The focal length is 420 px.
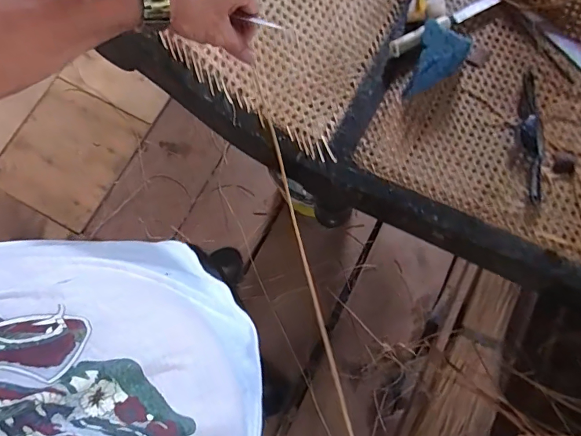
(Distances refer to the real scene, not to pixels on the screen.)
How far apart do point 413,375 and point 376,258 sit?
13.96 inches

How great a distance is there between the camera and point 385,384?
1229 mm

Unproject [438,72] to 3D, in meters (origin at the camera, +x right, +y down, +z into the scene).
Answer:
(0.211, -0.207, 0.603)

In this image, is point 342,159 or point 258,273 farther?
point 258,273

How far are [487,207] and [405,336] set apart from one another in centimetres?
76.9

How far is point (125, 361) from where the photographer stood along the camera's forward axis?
25.2cm

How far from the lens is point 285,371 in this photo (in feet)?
3.918

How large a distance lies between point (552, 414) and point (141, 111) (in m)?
1.377

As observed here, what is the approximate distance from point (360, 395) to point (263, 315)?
0.367m

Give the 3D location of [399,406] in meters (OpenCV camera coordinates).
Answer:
(0.310, 0.531, 1.192)

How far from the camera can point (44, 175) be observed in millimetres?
1390

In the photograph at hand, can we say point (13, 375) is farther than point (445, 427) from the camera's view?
No

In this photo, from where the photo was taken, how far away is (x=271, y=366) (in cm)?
119.4

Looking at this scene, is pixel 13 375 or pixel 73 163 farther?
pixel 73 163

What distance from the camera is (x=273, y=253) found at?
4.361 ft

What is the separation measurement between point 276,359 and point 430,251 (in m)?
0.558

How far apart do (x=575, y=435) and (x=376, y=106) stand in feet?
1.784

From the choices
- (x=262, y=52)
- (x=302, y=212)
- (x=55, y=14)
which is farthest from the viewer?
(x=302, y=212)

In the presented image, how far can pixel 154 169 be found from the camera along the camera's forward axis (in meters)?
1.384

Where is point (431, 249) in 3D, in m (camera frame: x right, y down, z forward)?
(0.428, 0.094, 1.277)

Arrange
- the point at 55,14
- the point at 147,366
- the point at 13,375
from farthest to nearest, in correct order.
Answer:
the point at 55,14 > the point at 147,366 > the point at 13,375

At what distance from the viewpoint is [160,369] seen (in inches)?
10.83

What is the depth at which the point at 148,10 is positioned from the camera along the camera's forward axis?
357 mm
